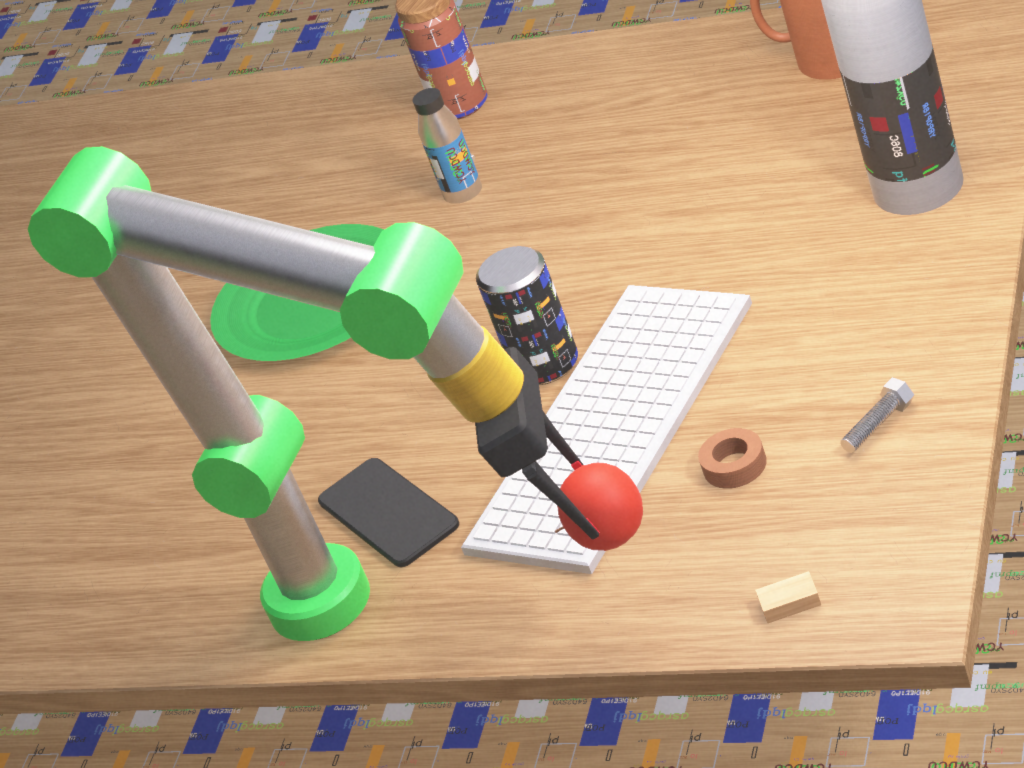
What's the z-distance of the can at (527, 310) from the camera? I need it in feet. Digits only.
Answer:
7.8
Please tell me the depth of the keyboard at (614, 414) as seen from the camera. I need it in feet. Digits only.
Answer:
7.7
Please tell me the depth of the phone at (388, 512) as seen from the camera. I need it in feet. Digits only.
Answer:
7.7
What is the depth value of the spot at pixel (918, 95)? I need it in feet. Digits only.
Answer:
7.8
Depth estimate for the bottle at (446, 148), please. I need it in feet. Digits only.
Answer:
8.8
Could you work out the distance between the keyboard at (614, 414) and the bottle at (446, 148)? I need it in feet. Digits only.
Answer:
1.5
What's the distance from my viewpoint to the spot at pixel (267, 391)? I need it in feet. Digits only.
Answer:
8.4
